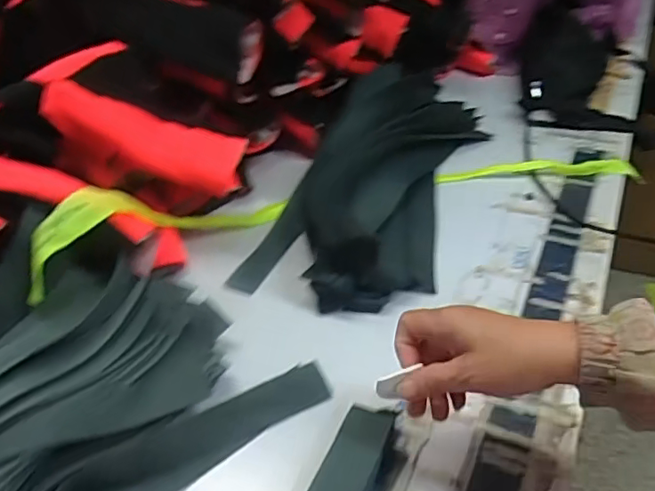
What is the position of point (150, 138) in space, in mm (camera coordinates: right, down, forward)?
(-190, -116, 621)

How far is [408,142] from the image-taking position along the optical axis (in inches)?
31.07

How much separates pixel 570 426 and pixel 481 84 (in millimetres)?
674

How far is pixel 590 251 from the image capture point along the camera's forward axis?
2.178 feet

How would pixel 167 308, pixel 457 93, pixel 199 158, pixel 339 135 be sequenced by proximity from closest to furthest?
pixel 167 308
pixel 199 158
pixel 339 135
pixel 457 93

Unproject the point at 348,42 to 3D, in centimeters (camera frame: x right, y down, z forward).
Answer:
(3.0, -28.8, 81.6)

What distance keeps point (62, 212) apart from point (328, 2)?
1.439 ft

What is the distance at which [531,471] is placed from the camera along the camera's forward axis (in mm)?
472

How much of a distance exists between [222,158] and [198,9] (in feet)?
0.622

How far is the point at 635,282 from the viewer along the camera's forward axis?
1.537 m

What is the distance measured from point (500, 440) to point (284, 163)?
50.3cm

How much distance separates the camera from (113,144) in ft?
2.074

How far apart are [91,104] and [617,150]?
0.684 meters

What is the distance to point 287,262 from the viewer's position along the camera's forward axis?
65.3 cm

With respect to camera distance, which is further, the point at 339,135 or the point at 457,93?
the point at 457,93

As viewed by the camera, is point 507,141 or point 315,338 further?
point 507,141

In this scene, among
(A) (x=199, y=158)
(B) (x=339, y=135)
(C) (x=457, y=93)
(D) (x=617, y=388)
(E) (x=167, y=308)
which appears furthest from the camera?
(C) (x=457, y=93)

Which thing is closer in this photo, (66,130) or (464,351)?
(464,351)

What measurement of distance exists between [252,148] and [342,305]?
30.1 centimetres

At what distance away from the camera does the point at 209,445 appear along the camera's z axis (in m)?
0.503

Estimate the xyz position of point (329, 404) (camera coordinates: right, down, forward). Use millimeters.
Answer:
(2, 149, 540)

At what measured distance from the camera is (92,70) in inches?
28.92

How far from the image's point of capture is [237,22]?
678 mm
